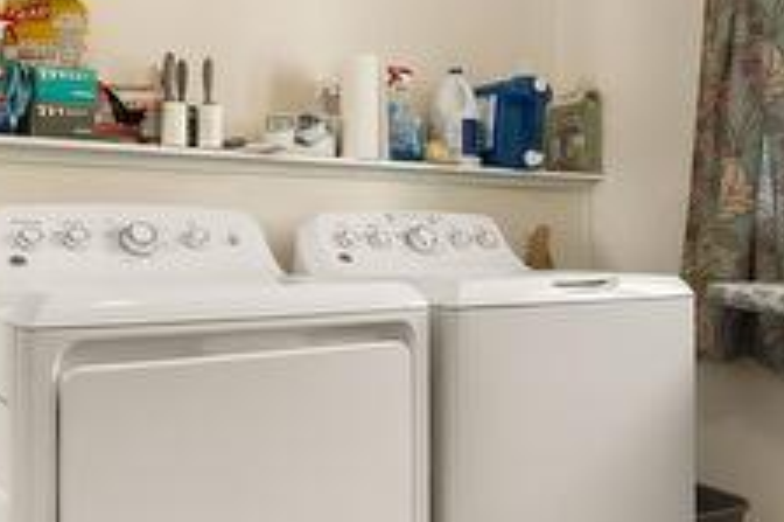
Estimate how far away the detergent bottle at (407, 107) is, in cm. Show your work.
Edges: (402, 64), (406, 161)
True size ≈ 27.3 cm
Size in pixels = √((406 - 402)² + (161 - 64)²) = 97 px
Focal length ≈ 850 px
Depth = focal length × true size / size in pixels = 850 × 27.3 / 97 = 239.2 cm
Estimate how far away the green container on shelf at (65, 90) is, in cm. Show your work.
Edges: (31, 86), (98, 90)
True size ≈ 14.3 cm
Size in pixels = √((98 - 31)² + (90 - 86)²) = 67 px
Depth = focal length × true size / size in pixels = 850 × 14.3 / 67 = 181.4 cm
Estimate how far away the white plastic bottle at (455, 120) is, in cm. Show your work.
Edges: (455, 66), (457, 162)
True size ≈ 28.1 cm
Size in pixels = √((457 - 455)² + (162 - 66)²) = 96 px
Depth = focal length × true size / size in pixels = 850 × 28.1 / 96 = 248.8 cm
